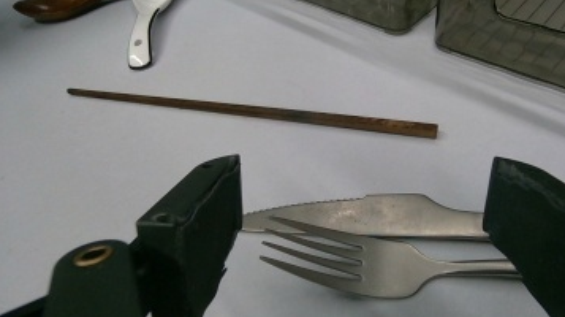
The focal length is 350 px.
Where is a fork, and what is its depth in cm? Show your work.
Pixel: (388, 271)
Opposite edges: (383, 297), (394, 241)
Apparent span = √((394 − 383)² + (297 − 241)²) = 57 px
Real span ≈ 2.2 cm
Distance from the camera = focal length × real span ÷ apparent span = 350 × 2.2 ÷ 57 = 13.5 cm
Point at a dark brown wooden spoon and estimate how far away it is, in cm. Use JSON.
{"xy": [53, 8], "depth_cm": 31.2}
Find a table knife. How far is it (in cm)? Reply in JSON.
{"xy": [388, 216], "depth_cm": 14.7}
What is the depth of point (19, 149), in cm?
21.4
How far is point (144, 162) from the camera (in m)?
0.190
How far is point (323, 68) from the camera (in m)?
0.219
